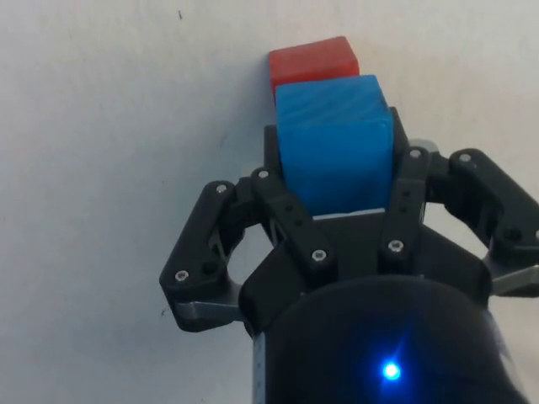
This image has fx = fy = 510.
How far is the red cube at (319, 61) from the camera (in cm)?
28.1
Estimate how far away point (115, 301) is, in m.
0.43
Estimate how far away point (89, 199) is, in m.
0.38
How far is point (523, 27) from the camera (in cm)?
31.7
